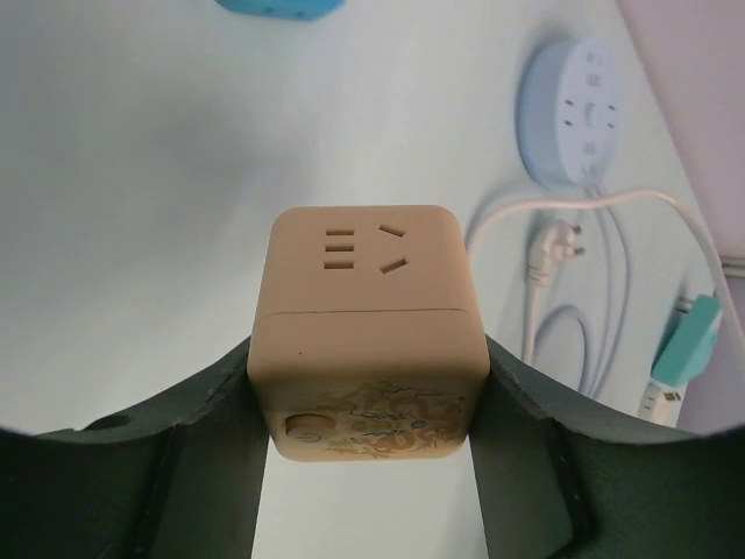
> In a horizontally flipped copy of this photo, is the tan cube at (366, 338) to the right or left of the round socket?
Right
> To move the round socket toward the frame edge it is already nearest, should the wrist yaw right or left?
Left
> Reading the photo row by row from the bottom, which of the round socket or the tan cube at (366, 338) would you reach first?
The tan cube
> If the tan cube at (366, 338) gets picked up only if it is not farther from the camera than the round socket, does the tan cube at (366, 338) get picked up?
Yes
